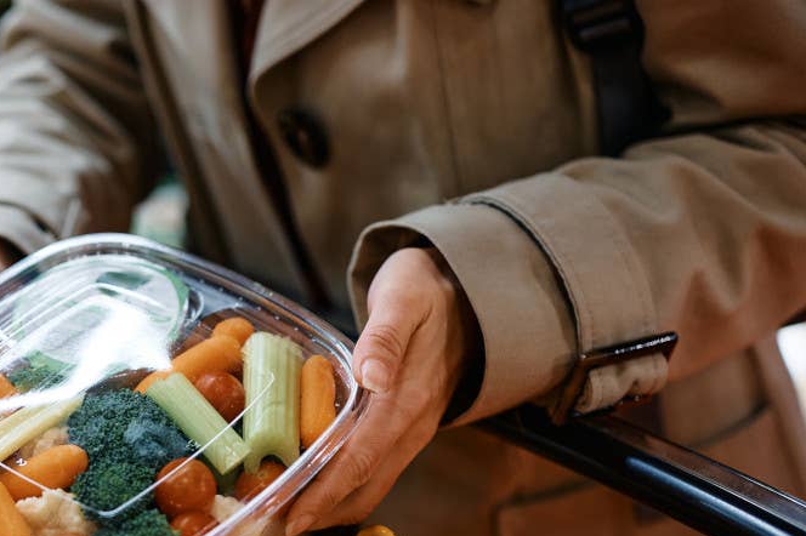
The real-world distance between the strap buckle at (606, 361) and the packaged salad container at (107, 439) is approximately 25 centimeters.
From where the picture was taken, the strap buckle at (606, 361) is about 105 centimeters away.
